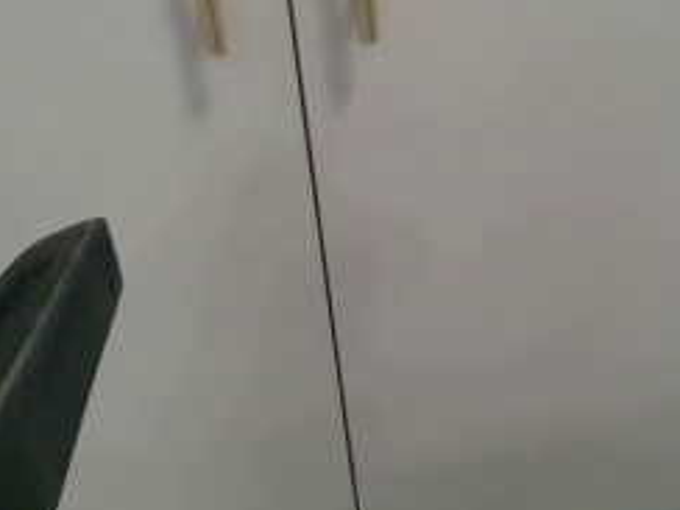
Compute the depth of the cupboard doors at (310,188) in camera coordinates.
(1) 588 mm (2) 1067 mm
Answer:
1
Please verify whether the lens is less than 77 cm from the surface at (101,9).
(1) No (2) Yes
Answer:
2
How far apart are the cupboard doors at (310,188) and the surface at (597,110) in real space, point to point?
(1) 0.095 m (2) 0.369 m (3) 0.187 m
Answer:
3
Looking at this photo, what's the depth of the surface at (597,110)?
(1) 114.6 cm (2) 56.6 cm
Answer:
2
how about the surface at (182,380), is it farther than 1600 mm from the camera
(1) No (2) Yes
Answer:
1
